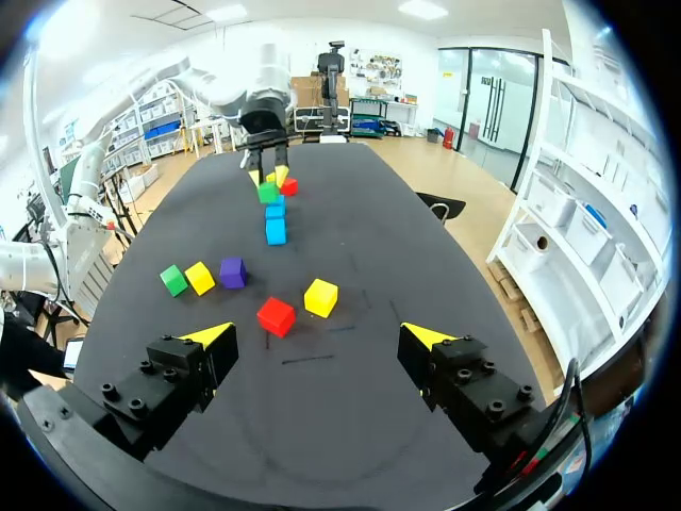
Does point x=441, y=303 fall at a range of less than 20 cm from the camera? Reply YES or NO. NO.
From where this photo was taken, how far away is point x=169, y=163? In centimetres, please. Around 330.1 cm.
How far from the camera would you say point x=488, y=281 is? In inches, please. Around 50.2 in.
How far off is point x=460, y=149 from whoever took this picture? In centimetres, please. Around 368.5 cm.
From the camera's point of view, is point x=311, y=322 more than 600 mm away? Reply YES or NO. NO.
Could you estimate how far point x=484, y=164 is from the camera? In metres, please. Around 3.127 m.
